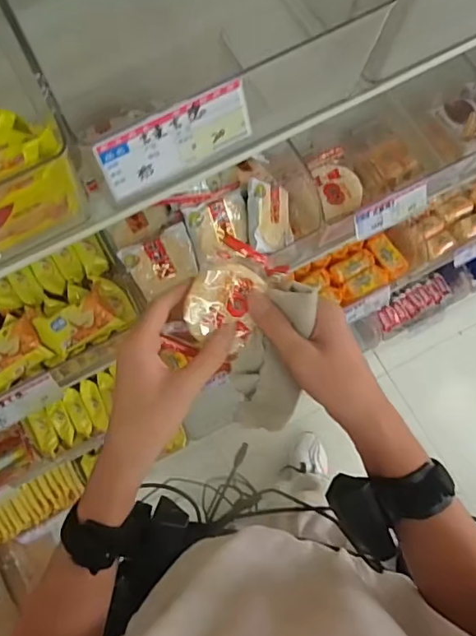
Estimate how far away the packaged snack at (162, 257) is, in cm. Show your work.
Endpoints: (127, 272), (191, 239)
Real size ~ 8.7 cm
Size in the image = sqrt((191 - 127)**2 + (272 - 239)**2) = 72 px
Focal length ~ 500 px
Distance = focal length * real size / size in the image = 500 * 8.7 / 72 = 60.4 cm
